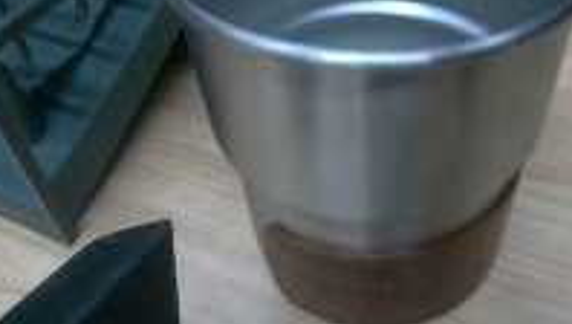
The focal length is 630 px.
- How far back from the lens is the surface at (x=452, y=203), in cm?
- Roughly 11.4 cm from the viewpoint.
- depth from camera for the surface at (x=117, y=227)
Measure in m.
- It's about 0.178 m away.
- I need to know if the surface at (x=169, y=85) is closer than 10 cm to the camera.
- nope
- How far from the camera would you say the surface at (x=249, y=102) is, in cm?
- I'd estimate 10.2 cm.
